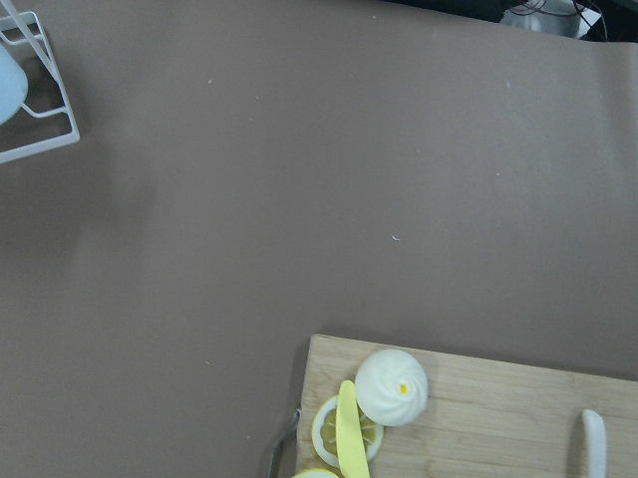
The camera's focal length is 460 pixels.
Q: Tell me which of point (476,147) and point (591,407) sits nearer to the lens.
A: Point (591,407).
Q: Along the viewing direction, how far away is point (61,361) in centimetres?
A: About 36cm.
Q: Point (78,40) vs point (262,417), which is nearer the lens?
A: Point (262,417).
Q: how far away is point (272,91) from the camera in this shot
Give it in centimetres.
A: About 46cm.
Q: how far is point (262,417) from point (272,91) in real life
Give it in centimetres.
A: About 30cm.
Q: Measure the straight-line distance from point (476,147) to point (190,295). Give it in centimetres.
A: About 32cm.
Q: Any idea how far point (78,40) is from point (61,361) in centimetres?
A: About 30cm.
